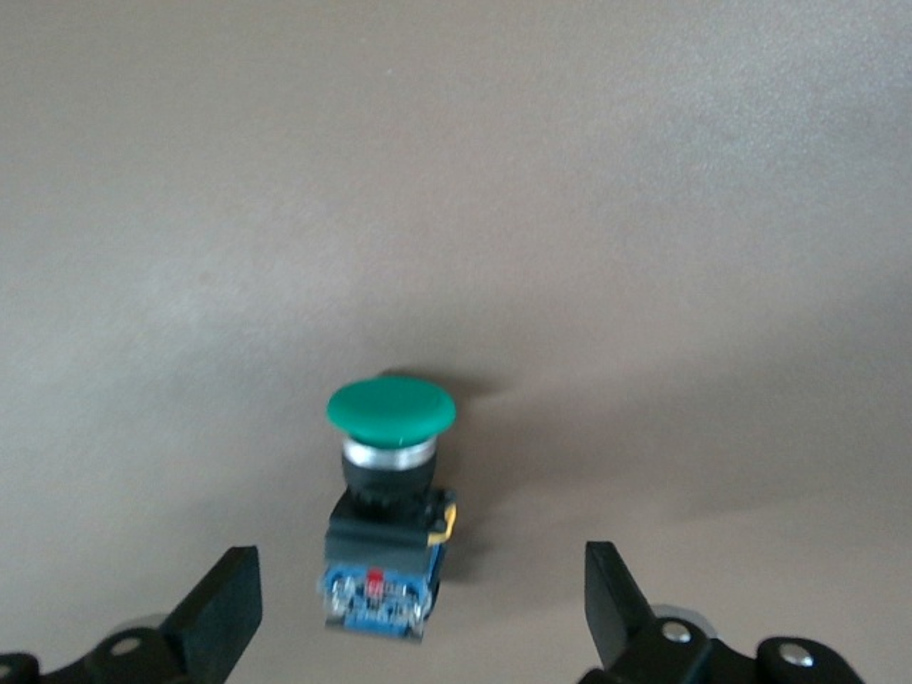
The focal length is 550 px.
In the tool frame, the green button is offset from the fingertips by 1.1 cm to the left, 4.3 cm up and 0.3 cm forward.
